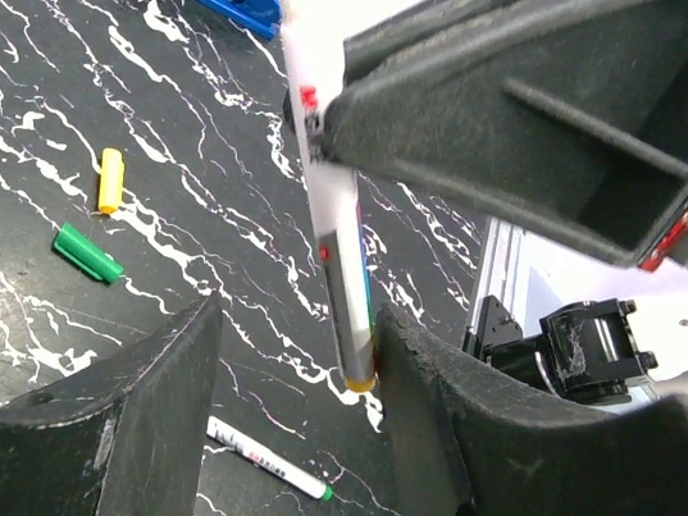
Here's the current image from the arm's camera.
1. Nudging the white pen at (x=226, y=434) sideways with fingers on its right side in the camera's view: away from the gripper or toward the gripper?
away from the gripper
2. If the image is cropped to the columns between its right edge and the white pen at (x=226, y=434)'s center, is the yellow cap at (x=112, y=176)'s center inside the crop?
no
